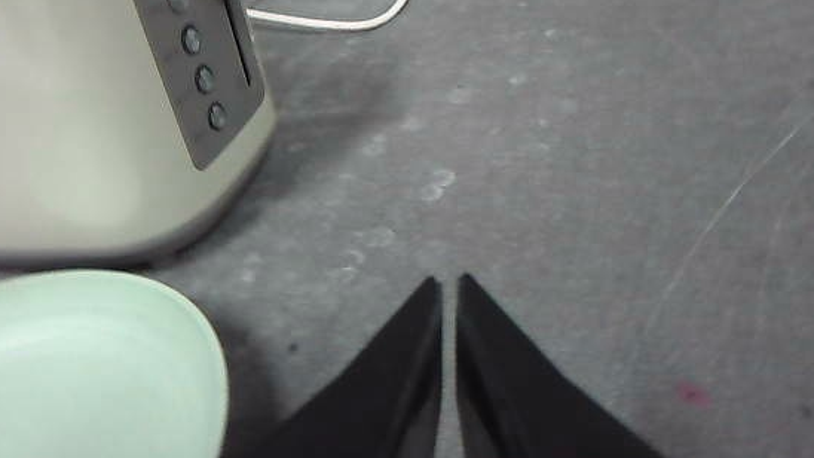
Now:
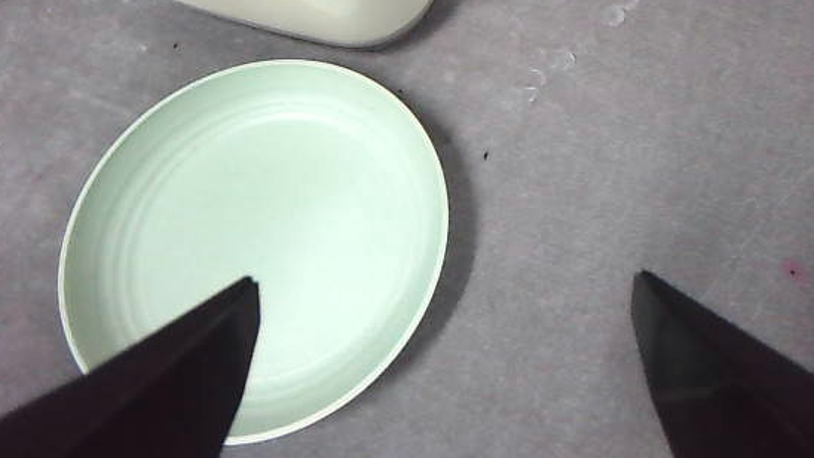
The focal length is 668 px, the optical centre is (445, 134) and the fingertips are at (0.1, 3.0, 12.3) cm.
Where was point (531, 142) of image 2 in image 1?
[349, 321]
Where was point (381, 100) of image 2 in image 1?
[153, 298]
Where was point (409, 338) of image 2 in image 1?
out of view
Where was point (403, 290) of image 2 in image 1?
out of view
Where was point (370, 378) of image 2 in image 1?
out of view
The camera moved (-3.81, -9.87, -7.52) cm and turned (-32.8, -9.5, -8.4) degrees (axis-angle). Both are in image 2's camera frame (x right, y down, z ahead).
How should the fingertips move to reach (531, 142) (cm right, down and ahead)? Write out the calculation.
Same point in image 1: (349, 321)
Lens distortion: small
Corrected for the turn = (349, 321) rotated by (32.8, 9.5, 8.4) degrees = (465, -80)
Shift in y = -80 - 142 = -222 px
Pixels from centre = -80 - 134 = -214 px
Depth = (focal length * move down - pixels from centre * move ahead) / shift = (668 * (-9.87) - (-214) * (-7.52)) / (-222) = (-6593.16 - 1609.28) / (-222) = -8202.44 / (-222) = 36.9 cm
Right of the camera = (x - centre x) * depth / focal length = (531 - 445) * 36.9 / 668 = 4.8 cm
Down from the camera = (y - centre y) * depth / focal length = (142 - 134) * 36.9 / 668 = 0.4 cm
Offset = (right, down, depth) - fingertips = (4.8, 0.4, 36.9) - (0.1, 3.0, 12.3) = (4.7, -2.6, 24.6) cm
If I closed now, would that point be between the fingertips? no
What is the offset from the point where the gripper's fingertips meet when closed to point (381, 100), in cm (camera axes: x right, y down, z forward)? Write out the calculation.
Same point in image 1: (153, 298)
Lens distortion: small
Corrected for the turn = (153, 298) rotated by (32.8, 9.5, 8.4) degrees = (278, -131)
Shift in y = -131 - 100 = -231 px
Pixels from centre = -131 - 134 = -265 px
Depth = (focal length * move down - pixels from centre * move ahead) / shift = (668 * (-9.87) - (-265) * (-7.52)) / (-231) = (-6593.16 - 1992.8) / (-231) = -8585.96 / (-231) = 37.2 cm
Right of the camera = (x - centre x) * depth / focal length = (381 - 445) * 37.2 / 668 = -3.6 cm
Down from the camera = (y - centre y) * depth / focal length = (100 - 134) * 37.2 / 668 = -1.9 cm
Offset = (right, down, depth) - fingertips = (-3.6, -1.9, 37.2) - (0.1, 3.0, 12.3) = (-3.7, -4.9, 24.9) cm
If I closed now, would that point be between the fingertips? no
